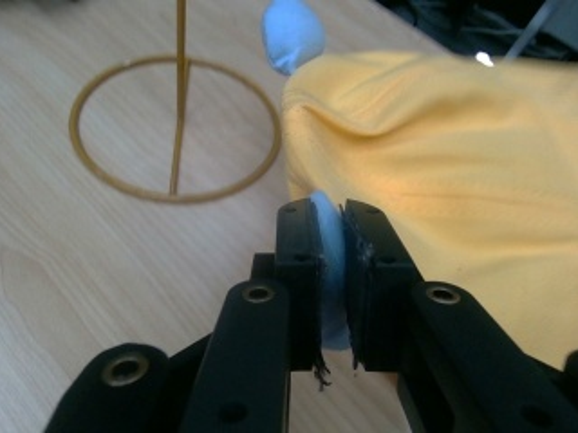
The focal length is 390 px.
**Depth of the spot at pixel column 445, row 327 from the viewer? Report lengths in mm.**
63 mm

**how far away is the spot at pixel column 168, row 197 from the camera in this shot
Report lengths in mm.**
271 mm

**How far apart are the spot at pixel column 360, row 233 and the spot at pixel column 98, row 269 in real space, point to point? Report lengths in mm.**
198 mm

**what is distance of the spot at pixel column 136, row 136 to the camera
Report lengths in mm.**
298 mm

**What's the depth of the spot at pixel column 98, row 269 in this frame? Report lengths in mm.**
236 mm

**distance from camera to the spot at pixel column 360, row 233? Report lengths in mm.**
90 mm

